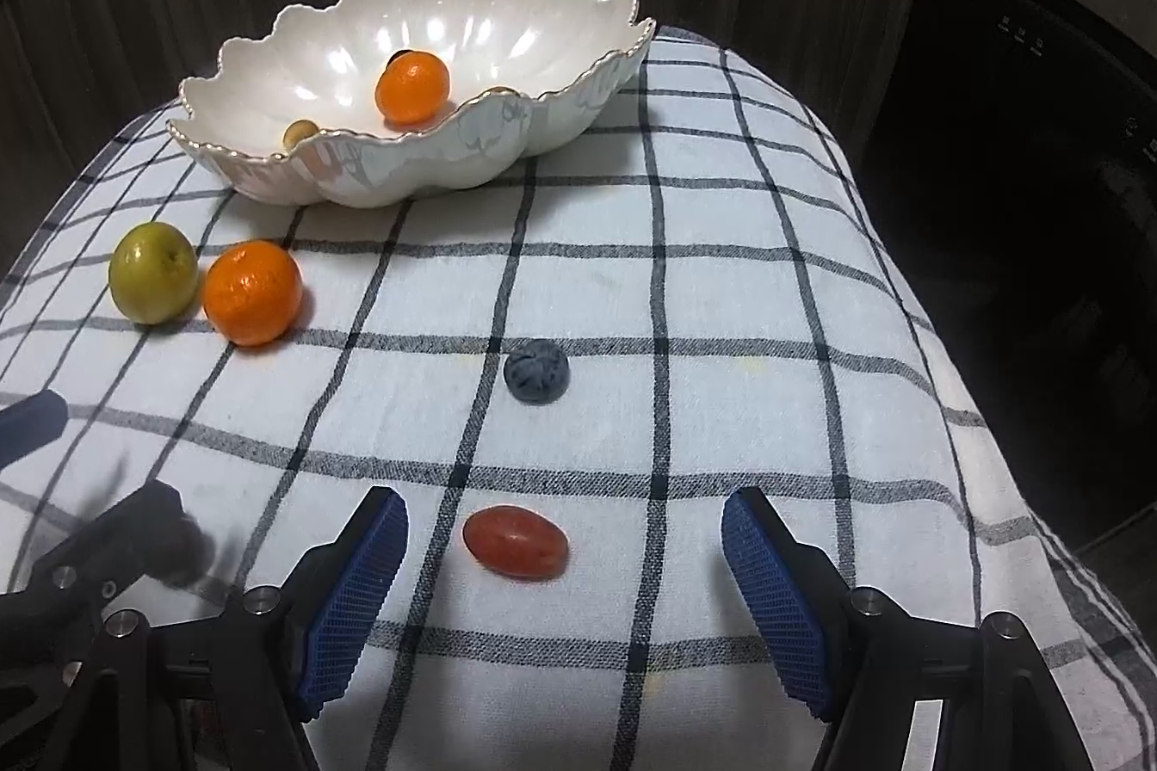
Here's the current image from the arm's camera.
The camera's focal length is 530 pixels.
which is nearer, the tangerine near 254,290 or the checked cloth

checked cloth

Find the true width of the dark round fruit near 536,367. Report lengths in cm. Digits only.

2.2

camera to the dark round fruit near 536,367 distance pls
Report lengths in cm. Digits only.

17.5

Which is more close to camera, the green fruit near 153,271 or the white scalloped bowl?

green fruit

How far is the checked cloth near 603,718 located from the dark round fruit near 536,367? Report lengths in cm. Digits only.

11.1

